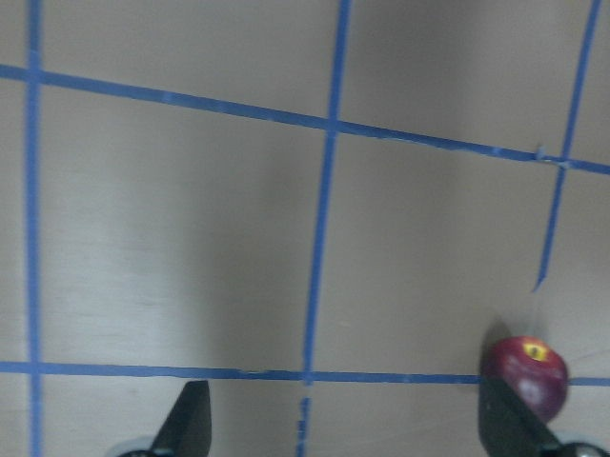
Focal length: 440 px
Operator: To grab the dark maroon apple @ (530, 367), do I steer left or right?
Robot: Right.
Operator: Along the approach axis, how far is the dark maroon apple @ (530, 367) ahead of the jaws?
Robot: Around 258 millimeters.
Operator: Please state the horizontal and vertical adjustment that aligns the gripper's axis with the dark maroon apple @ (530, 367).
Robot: 201 millimeters to the right, 105 millimeters down.
